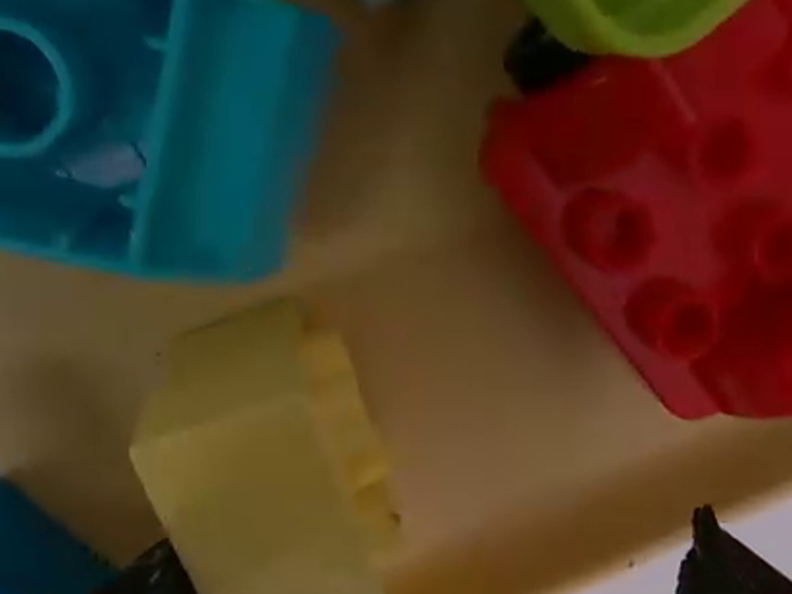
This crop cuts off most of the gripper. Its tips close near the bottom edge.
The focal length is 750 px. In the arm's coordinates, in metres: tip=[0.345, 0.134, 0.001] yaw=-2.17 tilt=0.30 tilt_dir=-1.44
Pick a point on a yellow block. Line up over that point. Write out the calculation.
Yellow block: at (260, 493)
Where the gripper would land: (406, 477)
Gap right in the picture ≈ -0.021 m
Gap up in the picture ≈ 0.017 m, ignoring height (the point only appears below the landing spot because of the viewpoint)
Picture right, in the arm's axes = (cos(yaw), sin(yaw)) = (cos(-2.17), sin(-2.17)) = (-0.564, -0.826)
Picture up, in the arm's axes = (-sin(yaw), cos(yaw)) = (0.826, -0.564)
Move = gap right × picture right + gap up × picture up = -0.021 × (-0.564, -0.826) + 0.017 × (0.826, -0.564) = (0.026, 0.008) m
New position = tip + move = (0.345, 0.134) + (0.026, 0.008) = (0.371, 0.142) m
Length of the move = √(0.026² + 0.008²) = 0.027 m
Lined up to begin with (within 0.02 m)? 0.027 ≥ 0.02, so no
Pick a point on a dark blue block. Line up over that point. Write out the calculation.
Dark blue block: at (2, 571)
Where the gripper would land: (406, 477)
Gap right in the picture ≈ -0.056 m
Gap up in the picture ≈ -0.001 m
Picture right, in the arm's axes = (cos(yaw), sin(yaw)) = (cos(-2.17), sin(-2.17)) = (-0.564, -0.826)
Picture up, in the arm's axes = (-sin(yaw), cos(yaw)) = (0.826, -0.564)
Move = gap right × picture right + gap up × picture up = -0.056 × (-0.564, -0.826) + (-0.001) × (0.826, -0.564) = (0.031, 0.047) m
New position = tip + move = (0.345, 0.134) + (0.031, 0.047) = (0.376, 0.181) m
Length of the move = √(0.031² + 0.047²) = 0.056 m
Lined up to begin with (within 0.02 m)? 0.056 ≥ 0.02, so no
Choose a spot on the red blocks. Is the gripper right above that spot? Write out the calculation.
Red blocks: at (633, 197)
Where the gripper would land: (406, 477)
Gap right in the picture ≈ 0.024 m
Gap up in the picture ≈ 0.047 m
Picture right, in the arm's axes = (cos(yaw), sin(yaw)) = (cos(-2.17), sin(-2.17)) = (-0.564, -0.826)
Picture up, in the arm's axes = (-sin(yaw), cos(yaw)) = (0.826, -0.564)
Move = gap right × picture right + gap up × picture up = 0.024 × (-0.564, -0.826) + 0.047 × (0.826, -0.564) = (0.025, -0.046) m
New position = tip + move = (0.345, 0.134) + (0.025, -0.046) = (0.370, 0.088) m
Length of the move = √(0.025² + (-0.046)²) = 0.052 m
Lined up (within 0.02 m)? 0.052 ≥ 0.02, so no
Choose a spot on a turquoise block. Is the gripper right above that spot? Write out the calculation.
Turquoise block: at (223, 120)
Where the gripper would land: (406, 477)
Gap right in the picture ≈ -0.023 m
Gap up in the picture ≈ 0.056 m
Picture right, in the arm's axes = (cos(yaw), sin(yaw)) = (cos(-2.17), sin(-2.17)) = (-0.564, -0.826)
Picture up, in the arm's axes = (-sin(yaw), cos(yaw)) = (0.826, -0.564)
Move = gap right × picture right + gap up × picture up = -0.023 × (-0.564, -0.826) + 0.056 × (0.826, -0.564) = (0.059, -0.013) m
New position = tip + move = (0.345, 0.134) + (0.059, -0.013) = (0.404, 0.121) m
Length of the move = √(0.059² + (-0.013)²) = 0.060 m
Lined up (within 0.02 m)? 0.060 ≥ 0.02, so no
